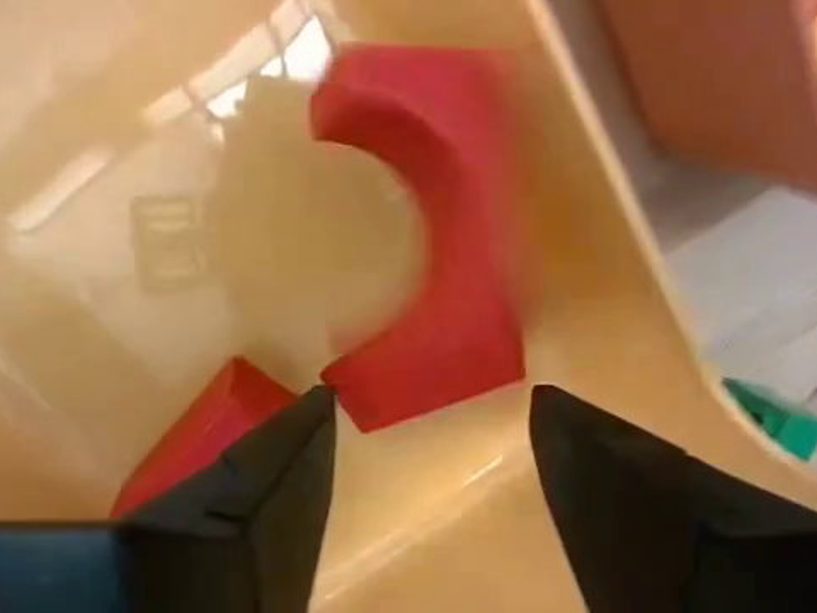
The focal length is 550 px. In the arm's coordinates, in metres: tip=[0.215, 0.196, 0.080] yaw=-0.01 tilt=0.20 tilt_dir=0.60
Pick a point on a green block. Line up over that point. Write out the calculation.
Green block: at (797, 428)
Spot straight below the gripper: (381, 321)
Error right in the picture ≈ 0.147 m
Error up in the picture ≈ -0.043 m
Picture right, in the arm's axes = (cos(yaw), sin(yaw)) = (cos(-0.01), sin(-0.01)) = (1.000, -0.010)
Picture up, in the arm's axes = (-sin(yaw), cos(yaw)) = (0.010, 1.000)
Move = error right * picture right + error up * picture up = 0.147 * (1.000, -0.010) + (-0.043) * (0.010, 1.000) = (0.147, -0.044) m
Goal = tip + move = (0.215, 0.196) + (0.147, -0.044) = (0.362, 0.152) m
Length of the move = sqrt(0.147^2 + (-0.044)^2) = 0.153 m
Lined up before the move (within 0.02 m)? 0.153 >= 0.02, so no
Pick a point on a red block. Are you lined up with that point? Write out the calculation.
Red block: at (245, 397)
Spot straight below the gripper: (381, 321)
Error right in the picture ≈ -0.041 m
Error up in the picture ≈ -0.012 m
Picture right, in the arm's axes = (cos(yaw), sin(yaw)) = (cos(-0.01), sin(-0.01)) = (1.000, -0.010)
Picture up, in the arm's axes = (-sin(yaw), cos(yaw)) = (0.010, 1.000)
Move = error right * picture right + error up * picture up = -0.041 * (1.000, -0.010) + (-0.012) * (0.010, 1.000) = (-0.041, -0.012) m
Goal = tip + move = (0.215, 0.196) + (-0.041, -0.012) = (0.174, 0.184) m
Length of the move = sqrt((-0.041)^2 + (-0.012)^2) = 0.043 m
Lined up (within 0.02 m)? 0.043 >= 0.02, so no
